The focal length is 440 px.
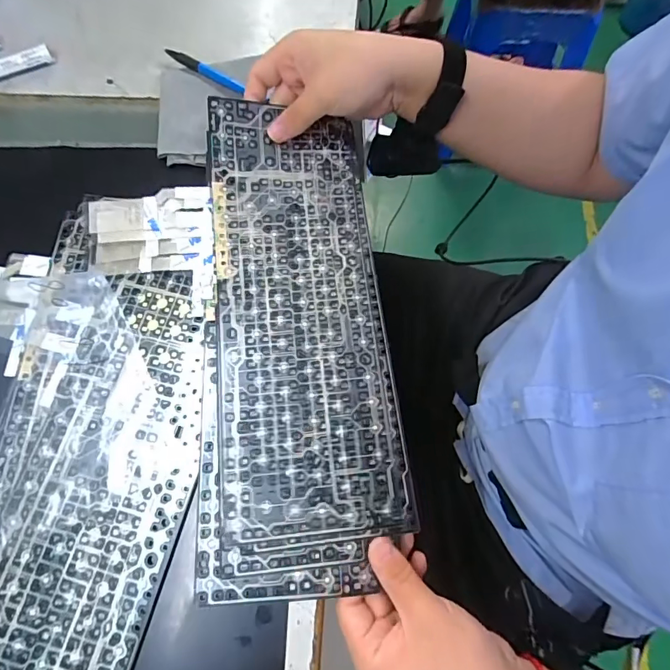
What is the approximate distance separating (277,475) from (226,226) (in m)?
0.202

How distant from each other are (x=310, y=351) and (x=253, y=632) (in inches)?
7.44

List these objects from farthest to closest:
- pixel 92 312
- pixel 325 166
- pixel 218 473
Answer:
1. pixel 325 166
2. pixel 92 312
3. pixel 218 473

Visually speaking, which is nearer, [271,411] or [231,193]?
[271,411]

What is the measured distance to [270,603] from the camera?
282 mm

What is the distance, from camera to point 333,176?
38.6 centimetres

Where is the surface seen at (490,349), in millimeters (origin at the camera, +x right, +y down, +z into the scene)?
(187, 18, 526)

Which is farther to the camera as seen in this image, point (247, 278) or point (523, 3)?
point (523, 3)

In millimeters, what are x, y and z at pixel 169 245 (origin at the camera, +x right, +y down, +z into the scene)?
(-134, -73, 357)

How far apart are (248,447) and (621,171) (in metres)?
0.391

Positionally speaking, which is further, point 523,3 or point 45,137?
point 523,3

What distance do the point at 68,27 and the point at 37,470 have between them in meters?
0.460

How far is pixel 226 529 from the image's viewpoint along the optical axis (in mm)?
295

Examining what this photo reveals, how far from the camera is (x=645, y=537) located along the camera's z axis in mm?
253

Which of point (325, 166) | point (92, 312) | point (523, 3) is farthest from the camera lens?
point (523, 3)

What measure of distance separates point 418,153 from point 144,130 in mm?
259

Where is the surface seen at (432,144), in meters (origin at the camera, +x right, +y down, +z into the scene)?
(0.087, -0.170, 0.390)

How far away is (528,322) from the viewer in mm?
432

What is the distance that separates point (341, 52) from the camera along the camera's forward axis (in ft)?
1.101

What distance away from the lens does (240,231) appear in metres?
0.362

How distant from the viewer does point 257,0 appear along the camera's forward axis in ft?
1.559

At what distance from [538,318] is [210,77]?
396 millimetres

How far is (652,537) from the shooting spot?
9.77 inches
